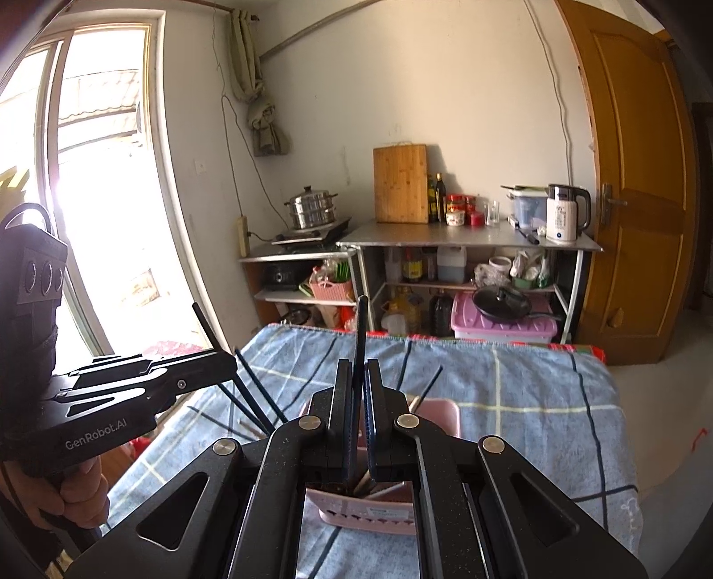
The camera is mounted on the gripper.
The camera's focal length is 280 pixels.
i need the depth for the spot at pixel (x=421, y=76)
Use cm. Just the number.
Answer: 111.0
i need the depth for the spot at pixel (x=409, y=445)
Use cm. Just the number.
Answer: 7.2
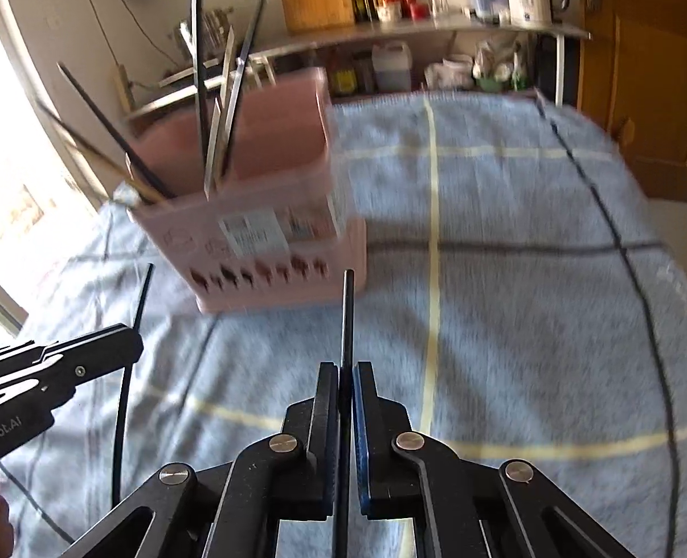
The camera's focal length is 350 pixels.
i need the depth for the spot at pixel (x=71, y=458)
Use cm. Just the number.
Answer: 20.7
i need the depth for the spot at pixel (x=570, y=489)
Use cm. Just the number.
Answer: 13.4
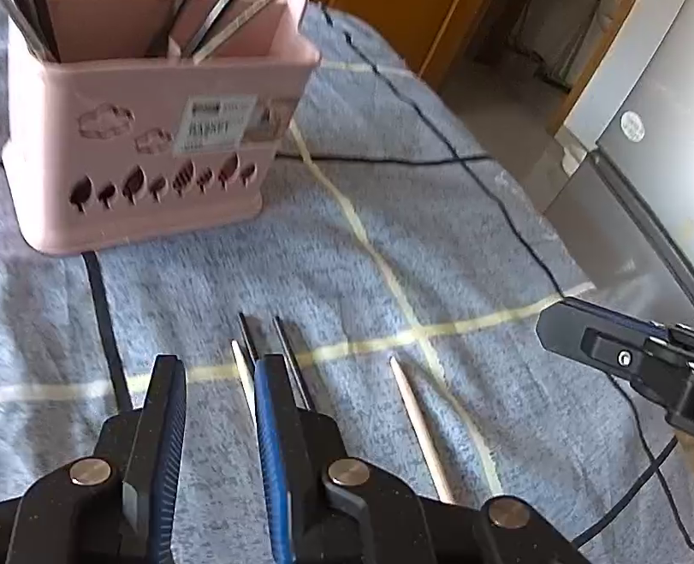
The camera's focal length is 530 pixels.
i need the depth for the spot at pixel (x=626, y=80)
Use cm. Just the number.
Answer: 238.8
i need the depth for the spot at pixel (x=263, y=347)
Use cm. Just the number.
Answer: 26.1
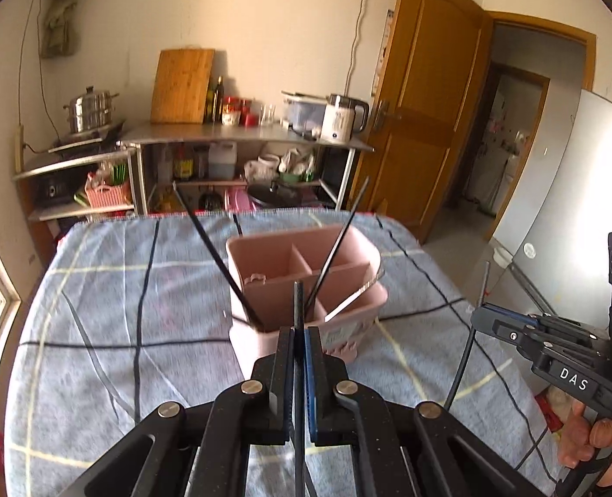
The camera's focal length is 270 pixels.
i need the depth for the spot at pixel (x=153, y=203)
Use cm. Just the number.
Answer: 125.7
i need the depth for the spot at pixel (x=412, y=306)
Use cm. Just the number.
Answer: 41.7
